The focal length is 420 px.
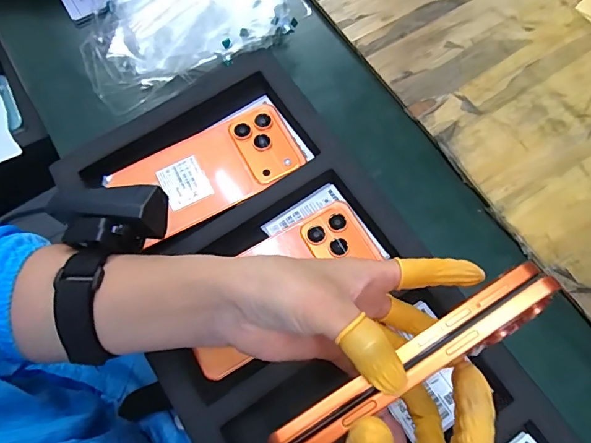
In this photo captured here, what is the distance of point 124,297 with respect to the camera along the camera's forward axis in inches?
9.39

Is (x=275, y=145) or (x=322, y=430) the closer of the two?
(x=322, y=430)

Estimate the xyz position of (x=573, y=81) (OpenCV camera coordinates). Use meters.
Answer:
(0.268, -0.135, 0.410)

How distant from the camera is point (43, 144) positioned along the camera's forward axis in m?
0.45

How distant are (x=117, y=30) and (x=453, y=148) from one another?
0.35 metres

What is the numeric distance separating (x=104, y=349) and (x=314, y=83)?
0.975ft

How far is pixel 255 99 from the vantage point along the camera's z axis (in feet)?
1.30

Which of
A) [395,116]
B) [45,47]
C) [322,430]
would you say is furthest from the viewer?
[45,47]

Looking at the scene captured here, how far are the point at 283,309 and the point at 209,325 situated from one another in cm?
5.1

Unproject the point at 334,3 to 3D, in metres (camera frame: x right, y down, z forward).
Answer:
(0.041, -0.228, 0.443)

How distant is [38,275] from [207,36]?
0.26 meters

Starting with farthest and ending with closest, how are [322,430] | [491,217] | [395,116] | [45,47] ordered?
[45,47] > [395,116] > [491,217] > [322,430]

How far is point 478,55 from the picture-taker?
0.42 metres

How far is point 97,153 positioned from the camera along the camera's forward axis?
1.190ft

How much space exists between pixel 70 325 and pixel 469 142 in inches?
13.67

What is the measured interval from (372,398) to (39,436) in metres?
0.17

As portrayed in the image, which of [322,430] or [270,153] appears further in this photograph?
[270,153]

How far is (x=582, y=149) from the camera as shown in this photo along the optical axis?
1.261 feet

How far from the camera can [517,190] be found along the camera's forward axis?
371 millimetres

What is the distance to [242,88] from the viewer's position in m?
0.39

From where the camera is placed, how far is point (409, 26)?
0.43 meters

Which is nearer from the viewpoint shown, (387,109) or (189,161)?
(189,161)

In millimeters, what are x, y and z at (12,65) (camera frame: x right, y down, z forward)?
(-317, -175, 474)
